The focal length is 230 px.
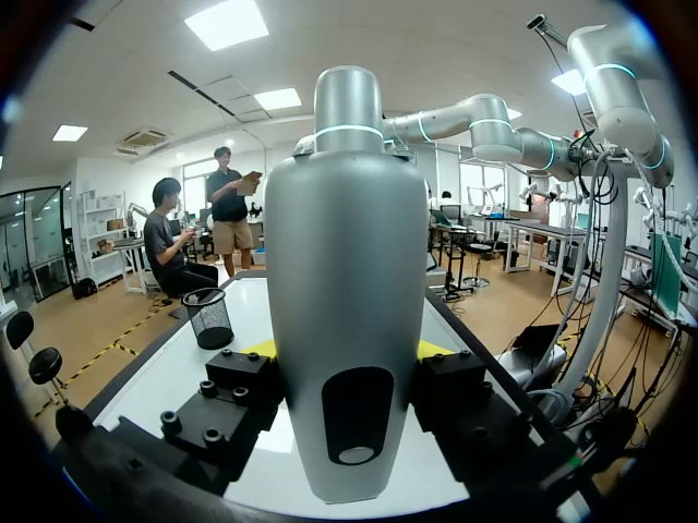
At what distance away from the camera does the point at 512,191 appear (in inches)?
178.87

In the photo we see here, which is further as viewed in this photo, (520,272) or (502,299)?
(520,272)

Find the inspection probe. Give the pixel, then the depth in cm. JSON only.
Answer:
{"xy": [346, 328], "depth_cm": 6.6}

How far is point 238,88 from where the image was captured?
83.44 inches

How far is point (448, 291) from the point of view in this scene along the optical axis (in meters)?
2.354

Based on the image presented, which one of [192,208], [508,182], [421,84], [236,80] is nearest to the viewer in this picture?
[236,80]

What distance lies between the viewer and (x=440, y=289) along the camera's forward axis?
238.5 cm

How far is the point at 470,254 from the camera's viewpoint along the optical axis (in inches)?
151.95

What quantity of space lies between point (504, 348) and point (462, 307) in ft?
2.426

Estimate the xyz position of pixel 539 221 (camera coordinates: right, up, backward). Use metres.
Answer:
(4.806, 0.840, -4.309)

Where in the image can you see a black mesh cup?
[208, 318]

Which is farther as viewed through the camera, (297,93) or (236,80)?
(297,93)

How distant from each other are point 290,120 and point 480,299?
12.883 ft

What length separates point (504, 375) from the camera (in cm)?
25.7

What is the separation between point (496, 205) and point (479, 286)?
230.9 centimetres

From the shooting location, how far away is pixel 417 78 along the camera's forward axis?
2.224 m

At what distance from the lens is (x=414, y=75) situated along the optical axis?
213.9cm

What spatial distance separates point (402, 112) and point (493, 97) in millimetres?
3807

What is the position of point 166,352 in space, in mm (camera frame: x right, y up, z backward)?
(-353, -189, -311)
